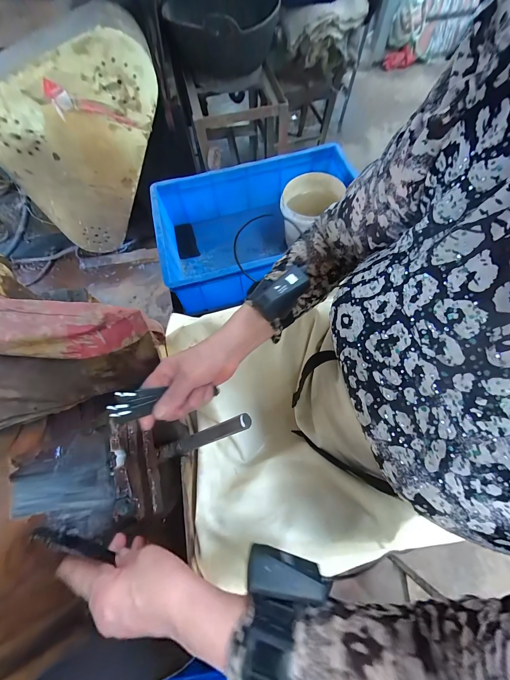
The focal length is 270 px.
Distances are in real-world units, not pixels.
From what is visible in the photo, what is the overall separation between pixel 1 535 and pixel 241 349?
1.224 feet

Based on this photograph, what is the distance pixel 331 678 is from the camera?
0.645ft

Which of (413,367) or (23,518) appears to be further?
(23,518)

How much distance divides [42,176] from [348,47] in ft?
4.922

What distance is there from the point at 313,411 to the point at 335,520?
0.137 metres

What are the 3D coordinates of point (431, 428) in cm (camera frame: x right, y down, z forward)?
(12.6, 6.3, 19.4)

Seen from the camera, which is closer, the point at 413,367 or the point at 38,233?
the point at 413,367

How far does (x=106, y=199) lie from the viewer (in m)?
1.137

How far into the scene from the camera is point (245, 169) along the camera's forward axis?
0.727 metres

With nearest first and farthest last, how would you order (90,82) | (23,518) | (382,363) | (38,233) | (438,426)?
1. (438,426)
2. (382,363)
3. (23,518)
4. (90,82)
5. (38,233)

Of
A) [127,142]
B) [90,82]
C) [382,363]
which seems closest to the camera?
[382,363]

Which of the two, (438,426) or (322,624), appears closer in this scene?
(438,426)

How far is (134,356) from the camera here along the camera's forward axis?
1.654ft

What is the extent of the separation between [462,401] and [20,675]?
0.548 m

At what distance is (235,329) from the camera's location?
33.2 cm

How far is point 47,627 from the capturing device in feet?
1.177

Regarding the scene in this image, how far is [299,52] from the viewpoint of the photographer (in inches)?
54.08

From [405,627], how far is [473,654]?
0.049 meters

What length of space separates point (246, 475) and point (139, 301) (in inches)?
52.45

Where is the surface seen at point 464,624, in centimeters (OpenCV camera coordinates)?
(15.3, 20.8, 19.9)

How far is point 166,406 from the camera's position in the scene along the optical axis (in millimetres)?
304

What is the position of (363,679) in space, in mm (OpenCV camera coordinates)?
(77, 240, 192)

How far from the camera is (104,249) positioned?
4.543 ft
